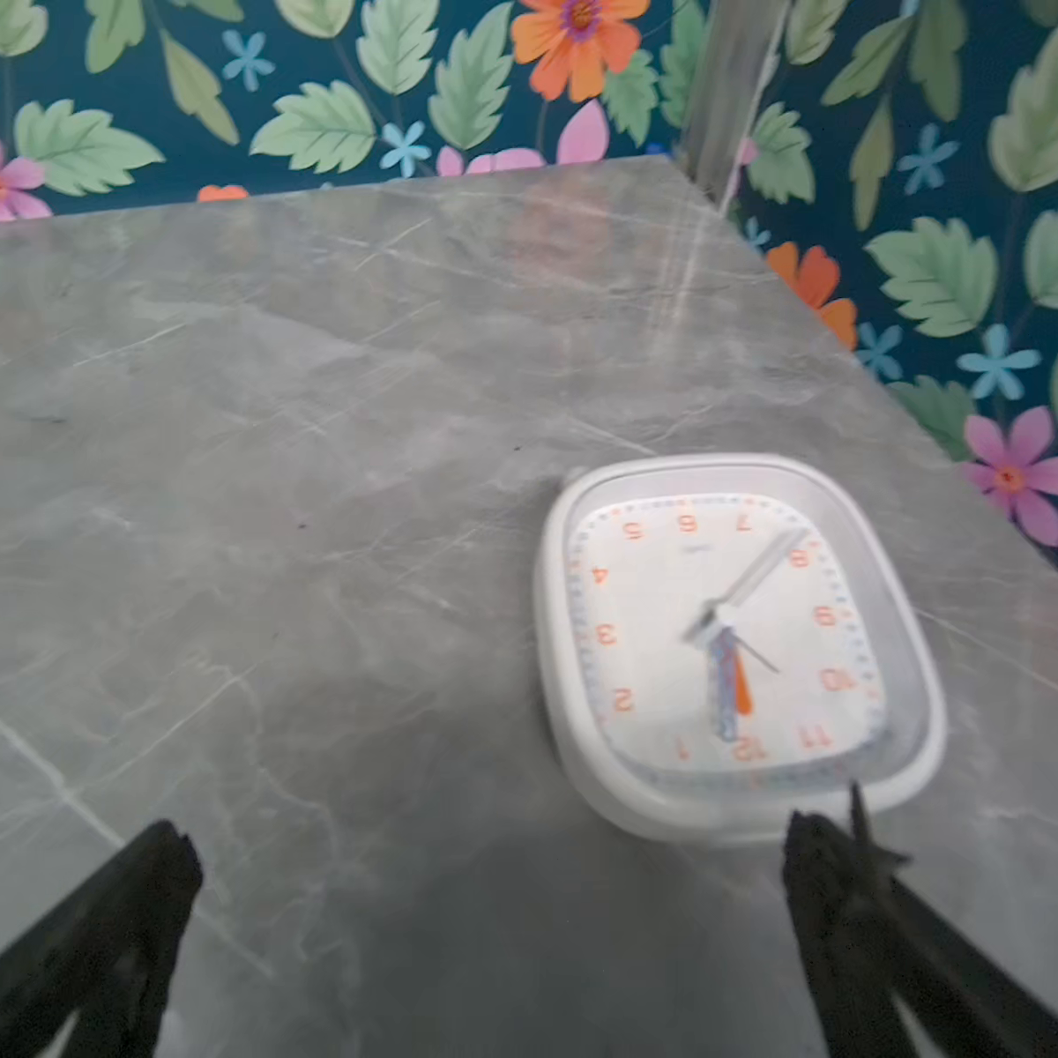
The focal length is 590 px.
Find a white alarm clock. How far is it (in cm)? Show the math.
Location: (736, 666)
Edge pixels: (542, 677), (913, 615)
Size in pixels = sqrt((913 - 542)^2 + (677 - 615)^2) = 376 px
Real size: about 9.2 cm
Depth = focal length * real size / size in pixels = 590 * 9.2 / 376 = 14.4 cm
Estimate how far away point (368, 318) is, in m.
0.29
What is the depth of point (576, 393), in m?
0.26
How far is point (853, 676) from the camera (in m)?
0.15
